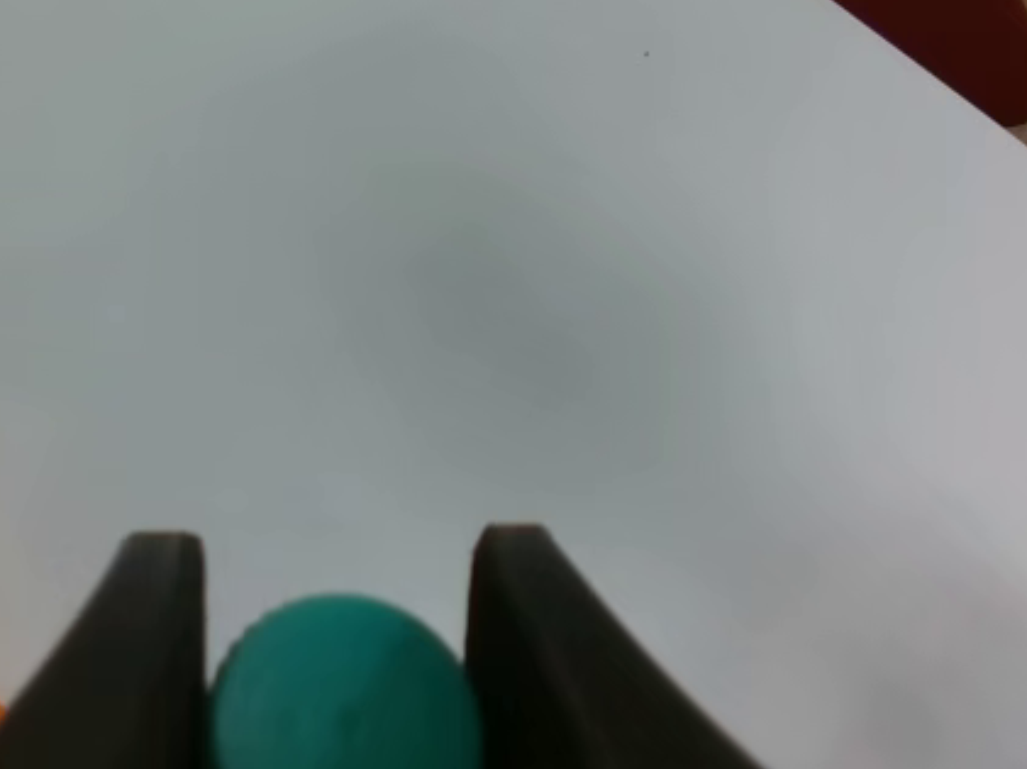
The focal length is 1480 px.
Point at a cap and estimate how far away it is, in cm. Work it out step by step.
Position in the image: (345, 743)
Opposite edges: (208, 723), (479, 723)
Size in the image = 479 - 208 = 271 px
Real size ≈ 2.0 cm
Distance from the camera = focal length · real size / size in the image = 1480 · 2.0 / 271 = 10.9 cm
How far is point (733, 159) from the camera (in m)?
0.567
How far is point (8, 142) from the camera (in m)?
0.468
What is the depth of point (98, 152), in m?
0.477
